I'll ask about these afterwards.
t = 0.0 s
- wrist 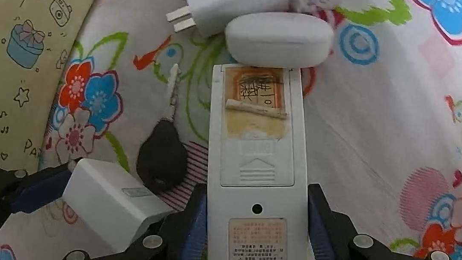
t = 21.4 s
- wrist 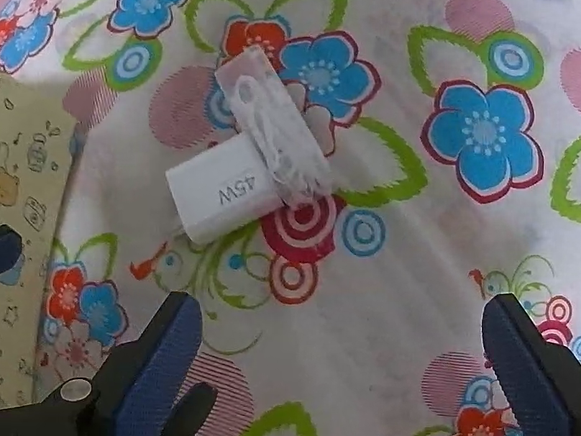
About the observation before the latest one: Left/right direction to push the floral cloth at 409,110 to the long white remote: left.
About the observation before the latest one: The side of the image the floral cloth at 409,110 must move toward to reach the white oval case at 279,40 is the left.
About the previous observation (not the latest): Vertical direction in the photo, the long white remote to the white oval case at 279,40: up.
